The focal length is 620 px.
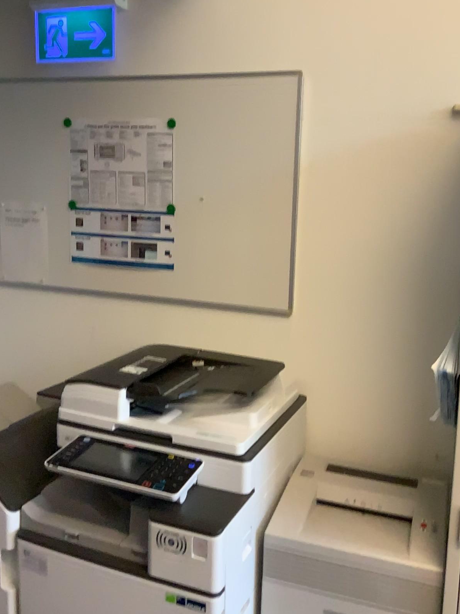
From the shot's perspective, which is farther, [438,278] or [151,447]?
[438,278]

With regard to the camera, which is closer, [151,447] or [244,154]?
[151,447]

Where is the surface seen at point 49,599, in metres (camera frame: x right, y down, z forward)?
(-0.47, 0.75, 1.65)

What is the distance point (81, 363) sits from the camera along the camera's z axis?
2321mm

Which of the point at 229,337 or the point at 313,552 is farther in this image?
the point at 229,337

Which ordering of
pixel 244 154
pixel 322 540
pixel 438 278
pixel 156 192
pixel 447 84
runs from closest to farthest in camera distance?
pixel 322 540
pixel 447 84
pixel 438 278
pixel 244 154
pixel 156 192

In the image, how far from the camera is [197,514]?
145 cm

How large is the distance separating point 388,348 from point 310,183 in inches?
22.1

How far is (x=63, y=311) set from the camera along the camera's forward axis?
2309mm

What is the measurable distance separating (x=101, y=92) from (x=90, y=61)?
0.37 ft

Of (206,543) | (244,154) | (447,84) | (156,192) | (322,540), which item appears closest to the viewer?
(206,543)

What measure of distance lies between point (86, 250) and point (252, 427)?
3.16 feet

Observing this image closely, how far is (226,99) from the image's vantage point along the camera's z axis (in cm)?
191

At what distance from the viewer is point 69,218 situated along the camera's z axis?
2207mm

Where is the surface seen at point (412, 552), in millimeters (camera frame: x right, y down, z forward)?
(436, 585, 1502)

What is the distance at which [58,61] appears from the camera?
209 cm

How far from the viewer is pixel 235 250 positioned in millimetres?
2003

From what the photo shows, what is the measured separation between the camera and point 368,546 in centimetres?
153

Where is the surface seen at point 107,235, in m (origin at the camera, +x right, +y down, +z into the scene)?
(-0.43, -0.25, 2.16)

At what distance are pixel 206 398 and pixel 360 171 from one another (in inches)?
31.7

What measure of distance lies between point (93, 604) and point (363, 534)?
2.28ft

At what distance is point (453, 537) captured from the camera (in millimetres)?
1413

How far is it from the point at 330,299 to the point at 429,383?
388 mm
